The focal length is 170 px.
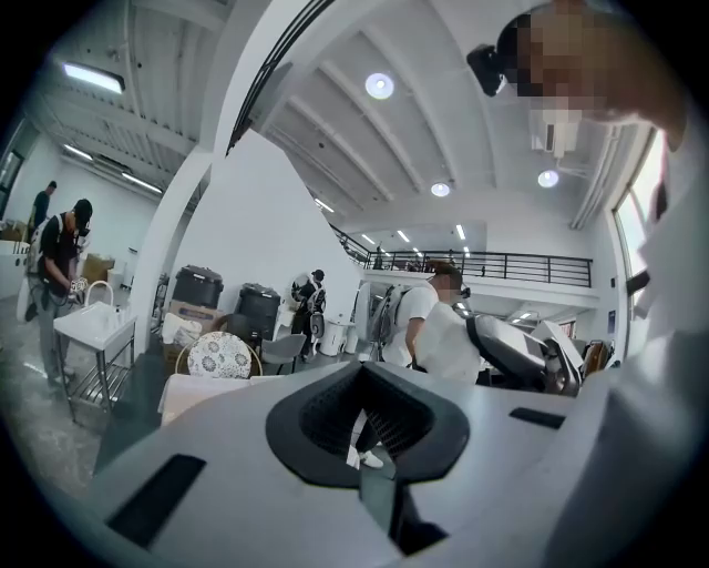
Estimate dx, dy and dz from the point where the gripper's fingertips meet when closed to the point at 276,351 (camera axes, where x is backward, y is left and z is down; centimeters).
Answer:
(-134.2, 78.3, 60.9)

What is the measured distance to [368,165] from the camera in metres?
5.464

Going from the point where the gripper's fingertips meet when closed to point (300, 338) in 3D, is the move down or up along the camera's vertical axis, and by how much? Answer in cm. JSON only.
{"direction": "down", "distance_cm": 49.9}

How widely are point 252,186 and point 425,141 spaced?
493.1 centimetres

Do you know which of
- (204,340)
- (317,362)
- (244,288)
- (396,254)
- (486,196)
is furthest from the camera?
(396,254)

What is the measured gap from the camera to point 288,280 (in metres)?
3.075

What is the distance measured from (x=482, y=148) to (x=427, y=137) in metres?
1.641

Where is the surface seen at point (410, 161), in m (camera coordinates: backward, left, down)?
(-4.888, -1.830, -4.153)

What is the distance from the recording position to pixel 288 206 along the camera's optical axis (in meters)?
2.912

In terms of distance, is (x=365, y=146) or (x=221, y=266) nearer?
(x=221, y=266)

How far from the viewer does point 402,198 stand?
257.54 inches

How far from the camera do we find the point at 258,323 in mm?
2018

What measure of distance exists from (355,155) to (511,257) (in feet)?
19.524

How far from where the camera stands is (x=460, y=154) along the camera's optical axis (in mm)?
3883

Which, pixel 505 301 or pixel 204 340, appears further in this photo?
pixel 505 301

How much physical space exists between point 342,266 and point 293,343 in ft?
9.206

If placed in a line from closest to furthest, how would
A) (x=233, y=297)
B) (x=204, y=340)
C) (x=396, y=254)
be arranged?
1. (x=204, y=340)
2. (x=233, y=297)
3. (x=396, y=254)

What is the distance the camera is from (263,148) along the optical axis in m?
2.349

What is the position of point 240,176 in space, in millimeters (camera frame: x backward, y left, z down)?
(-2186, 1931, -1752)

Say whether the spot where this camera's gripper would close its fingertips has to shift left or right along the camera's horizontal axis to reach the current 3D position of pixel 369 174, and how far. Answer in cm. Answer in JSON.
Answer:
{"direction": "right", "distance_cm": 45.2}

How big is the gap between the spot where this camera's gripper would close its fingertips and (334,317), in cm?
404.2

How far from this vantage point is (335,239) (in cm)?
387.4

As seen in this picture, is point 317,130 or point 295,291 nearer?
point 295,291

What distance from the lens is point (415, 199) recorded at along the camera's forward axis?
20.233ft

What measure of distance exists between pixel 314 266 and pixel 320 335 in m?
1.460

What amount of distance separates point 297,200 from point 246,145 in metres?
1.403

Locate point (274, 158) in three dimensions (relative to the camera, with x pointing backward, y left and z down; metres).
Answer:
(-2.539, 1.560, -2.337)
